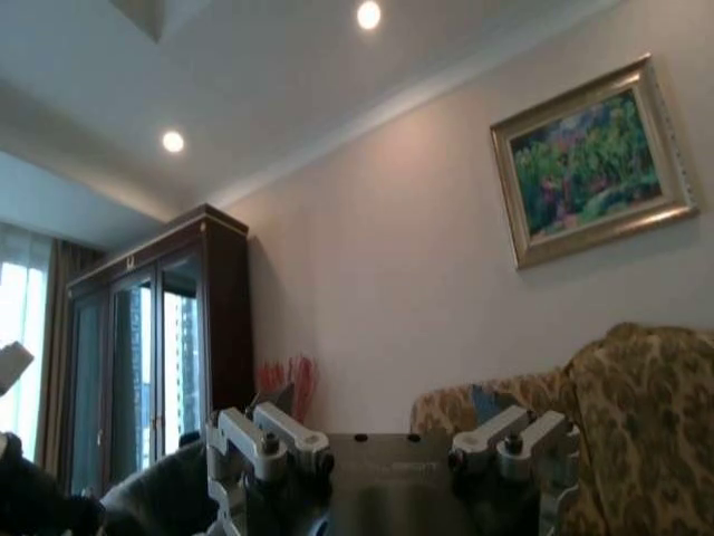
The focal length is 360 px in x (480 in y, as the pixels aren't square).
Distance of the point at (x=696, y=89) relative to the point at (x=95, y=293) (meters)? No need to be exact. 4.0 m
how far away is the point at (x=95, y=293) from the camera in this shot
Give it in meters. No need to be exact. 2.9 m
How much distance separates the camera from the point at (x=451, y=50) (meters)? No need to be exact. 2.2 m
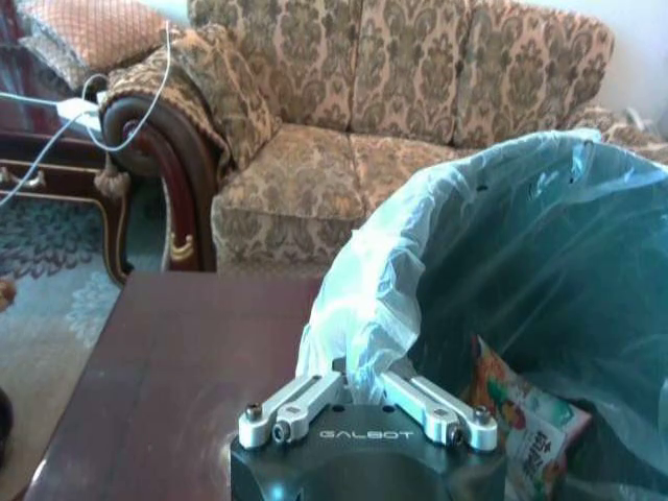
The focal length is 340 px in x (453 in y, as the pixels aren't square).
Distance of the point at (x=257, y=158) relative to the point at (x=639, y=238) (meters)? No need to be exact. 1.2 m
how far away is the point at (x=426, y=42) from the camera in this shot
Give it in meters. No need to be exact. 1.6 m
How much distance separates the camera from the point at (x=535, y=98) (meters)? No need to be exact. 1.7 m
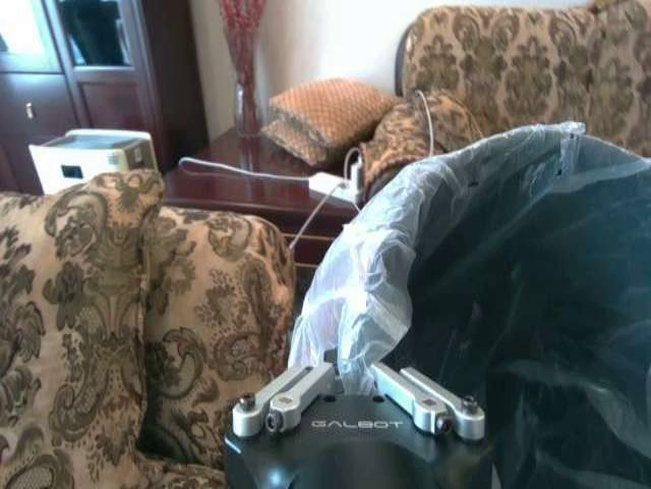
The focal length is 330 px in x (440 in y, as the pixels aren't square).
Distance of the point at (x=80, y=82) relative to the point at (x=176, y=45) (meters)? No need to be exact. 0.5 m
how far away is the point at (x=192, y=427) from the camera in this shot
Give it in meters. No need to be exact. 0.6 m
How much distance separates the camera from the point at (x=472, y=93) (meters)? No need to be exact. 1.3 m
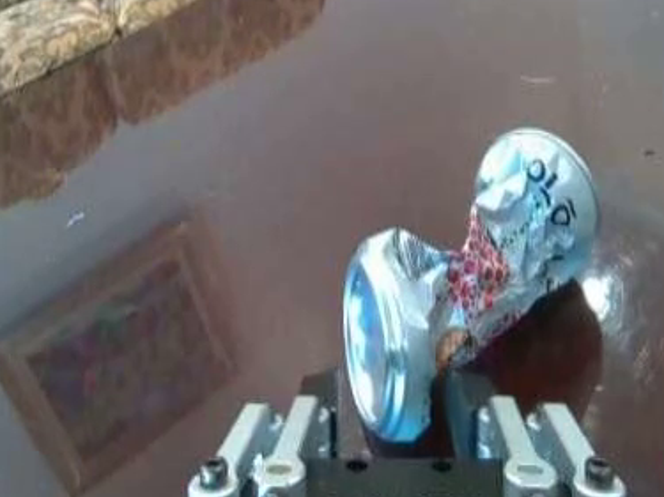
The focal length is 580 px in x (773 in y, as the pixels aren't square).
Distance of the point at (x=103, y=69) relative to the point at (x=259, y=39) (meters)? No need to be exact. 0.2 m
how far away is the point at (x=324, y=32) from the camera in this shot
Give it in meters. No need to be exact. 0.5 m
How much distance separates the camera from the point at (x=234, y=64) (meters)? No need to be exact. 0.6 m
